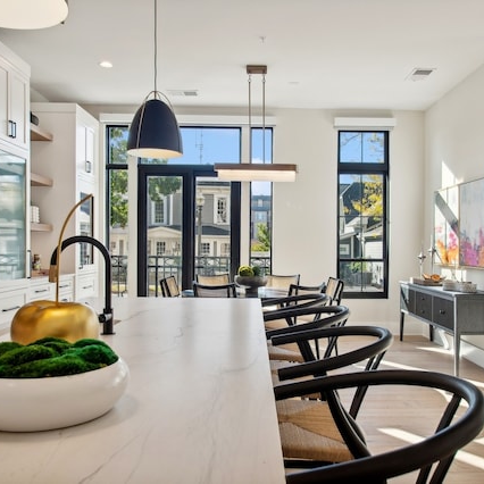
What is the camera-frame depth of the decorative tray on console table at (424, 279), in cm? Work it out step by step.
Edge pixels: (409, 280), (442, 280)
Real size across the line of sight: about 36.5 cm
Apparent size = 442 - 409 = 33 px
Focal length: about 450 px
Depth = focal length * real size / apparent size = 450 * 36.5 / 33 = 497.7 cm
